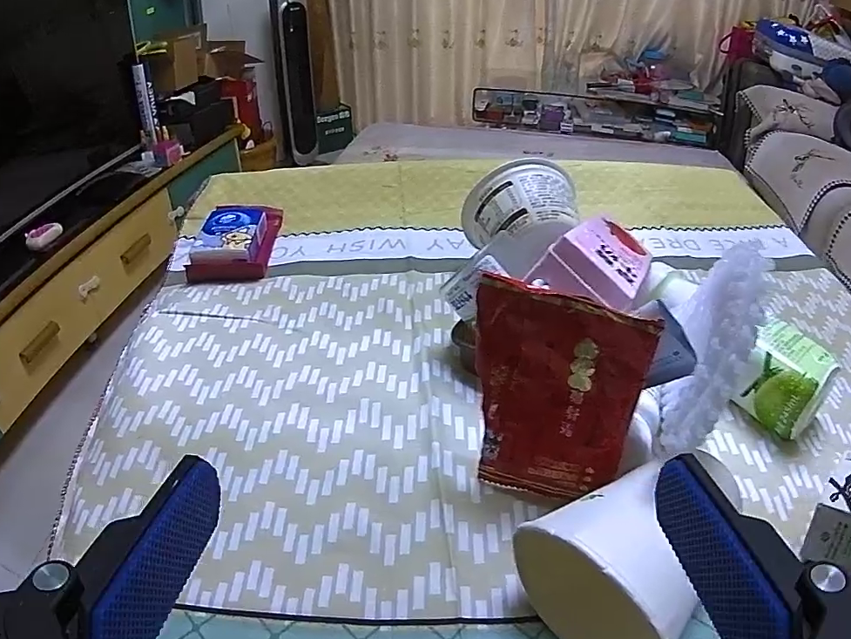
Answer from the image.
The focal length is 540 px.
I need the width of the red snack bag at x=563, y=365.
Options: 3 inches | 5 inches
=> 3 inches
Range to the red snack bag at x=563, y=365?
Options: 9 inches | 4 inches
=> 9 inches
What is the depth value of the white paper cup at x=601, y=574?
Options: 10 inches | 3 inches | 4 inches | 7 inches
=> 7 inches
